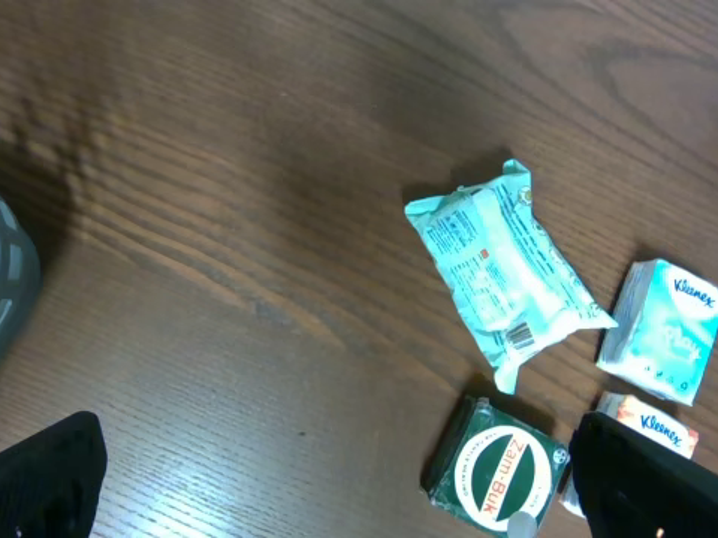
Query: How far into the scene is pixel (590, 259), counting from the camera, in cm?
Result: Approximately 32.6 cm.
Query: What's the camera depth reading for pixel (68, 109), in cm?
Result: 29.0 cm.
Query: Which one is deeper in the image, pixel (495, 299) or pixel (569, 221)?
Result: Pixel (569, 221), it's more distant.
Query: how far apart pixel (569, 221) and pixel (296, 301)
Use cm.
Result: Approximately 18.7 cm.
